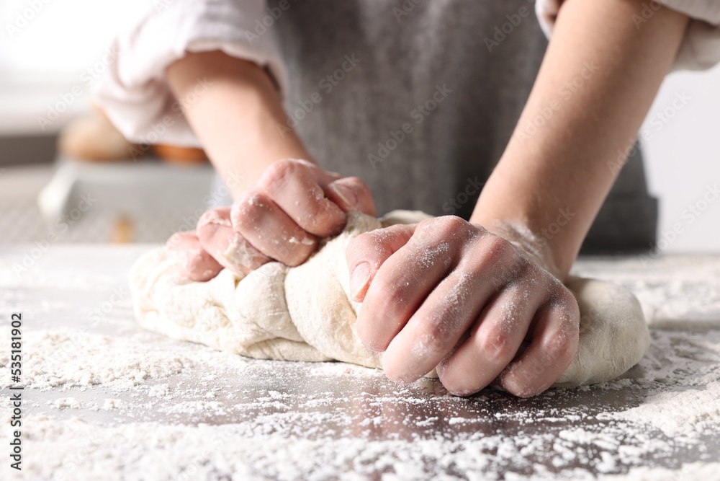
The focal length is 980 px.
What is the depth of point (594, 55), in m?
0.47
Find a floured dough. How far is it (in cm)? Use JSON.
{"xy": [332, 316], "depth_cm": 42.7}
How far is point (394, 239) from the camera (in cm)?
39.5
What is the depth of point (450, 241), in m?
0.38
